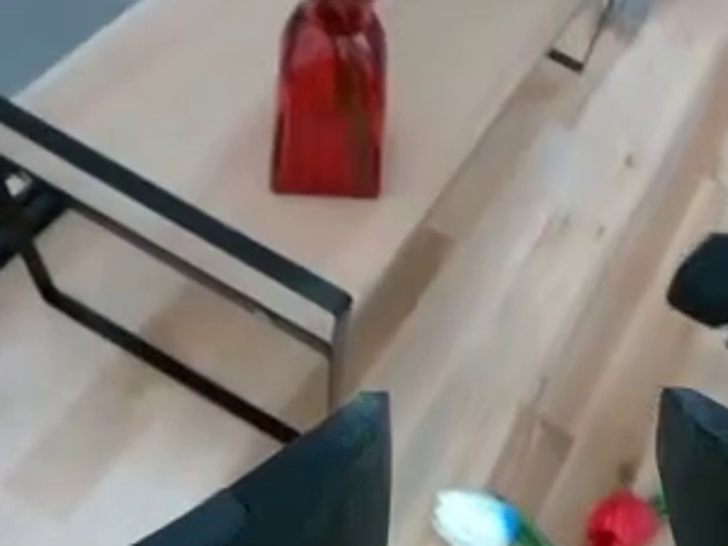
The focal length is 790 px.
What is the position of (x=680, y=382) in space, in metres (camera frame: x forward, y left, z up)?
(0.509, -0.214, -0.074)

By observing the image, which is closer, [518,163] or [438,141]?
[438,141]

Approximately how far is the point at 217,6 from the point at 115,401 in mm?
233

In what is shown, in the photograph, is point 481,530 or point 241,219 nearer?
point 241,219

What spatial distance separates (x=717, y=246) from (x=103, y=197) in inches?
12.15

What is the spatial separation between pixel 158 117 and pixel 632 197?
36.3 cm

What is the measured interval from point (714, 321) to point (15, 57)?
67.36 inches

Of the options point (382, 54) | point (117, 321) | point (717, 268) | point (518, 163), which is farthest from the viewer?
point (518, 163)

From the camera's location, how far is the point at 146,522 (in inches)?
17.41

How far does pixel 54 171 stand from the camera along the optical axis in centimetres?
35.9

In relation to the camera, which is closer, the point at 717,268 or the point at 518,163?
the point at 717,268

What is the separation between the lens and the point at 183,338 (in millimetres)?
502

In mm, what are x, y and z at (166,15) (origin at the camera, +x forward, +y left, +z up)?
(436, 103, 137)

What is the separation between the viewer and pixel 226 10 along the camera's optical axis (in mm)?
443

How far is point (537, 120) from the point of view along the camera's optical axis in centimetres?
62.7

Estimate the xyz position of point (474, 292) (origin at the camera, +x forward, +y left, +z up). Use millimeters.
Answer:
(536, -77, -14)

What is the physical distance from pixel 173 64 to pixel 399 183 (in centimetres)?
13.3

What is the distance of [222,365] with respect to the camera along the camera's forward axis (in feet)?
1.625

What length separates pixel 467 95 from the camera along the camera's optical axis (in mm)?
425

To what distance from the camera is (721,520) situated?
8.0 centimetres

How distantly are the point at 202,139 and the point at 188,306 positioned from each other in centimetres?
15.1

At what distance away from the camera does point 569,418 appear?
490mm

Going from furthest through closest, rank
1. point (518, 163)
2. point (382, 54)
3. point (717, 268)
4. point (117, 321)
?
point (518, 163), point (117, 321), point (717, 268), point (382, 54)
